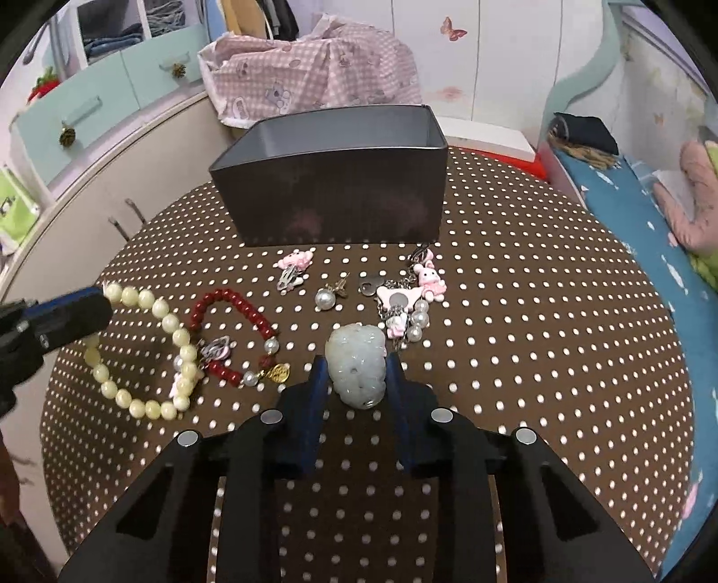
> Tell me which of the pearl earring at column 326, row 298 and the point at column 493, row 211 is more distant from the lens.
the point at column 493, row 211
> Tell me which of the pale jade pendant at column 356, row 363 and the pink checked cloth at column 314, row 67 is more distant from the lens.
the pink checked cloth
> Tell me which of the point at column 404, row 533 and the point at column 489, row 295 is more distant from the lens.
the point at column 489, row 295
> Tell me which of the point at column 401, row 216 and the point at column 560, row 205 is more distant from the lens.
the point at column 560, row 205
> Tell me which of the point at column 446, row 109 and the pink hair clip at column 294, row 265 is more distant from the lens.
the point at column 446, row 109
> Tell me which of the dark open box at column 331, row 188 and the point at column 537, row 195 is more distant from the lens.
the point at column 537, row 195
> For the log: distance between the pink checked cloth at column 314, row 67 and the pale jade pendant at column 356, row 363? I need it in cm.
74.3 cm
